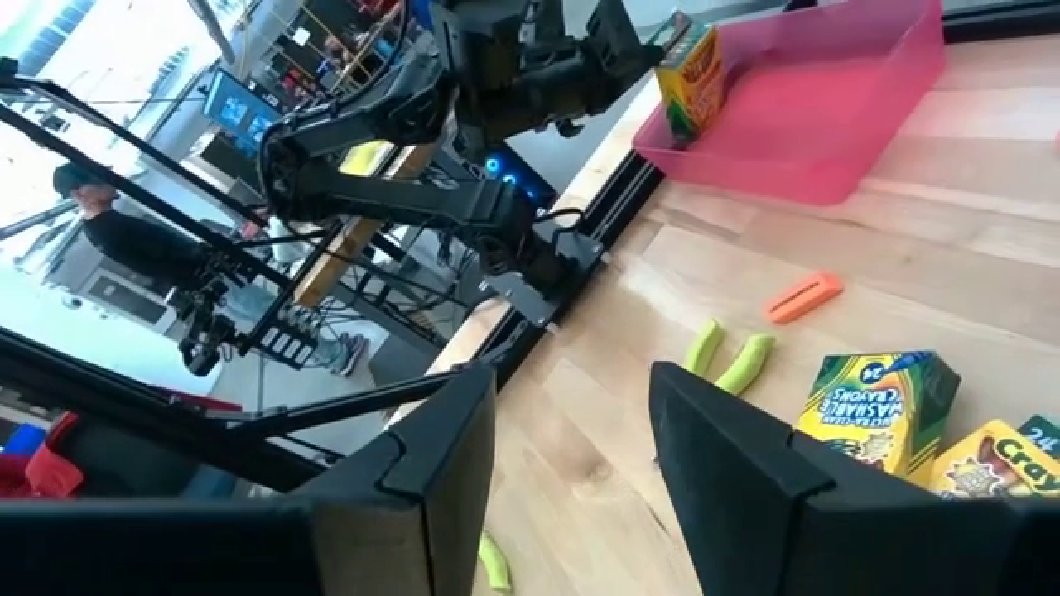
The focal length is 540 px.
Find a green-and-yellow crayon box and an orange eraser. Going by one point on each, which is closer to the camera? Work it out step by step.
Green-and-yellow crayon box: pixel (881, 398), depth ≈ 31.3 cm
Orange eraser: pixel (819, 288), depth ≈ 41.5 cm
Compare the depths: 31.3 < 41.5
Answer: green-and-yellow crayon box
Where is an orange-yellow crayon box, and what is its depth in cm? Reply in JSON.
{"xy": [996, 464], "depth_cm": 27.3}
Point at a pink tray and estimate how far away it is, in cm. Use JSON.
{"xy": [833, 67], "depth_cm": 55.0}
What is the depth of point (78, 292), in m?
4.40
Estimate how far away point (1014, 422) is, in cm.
29.6
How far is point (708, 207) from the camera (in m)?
0.57
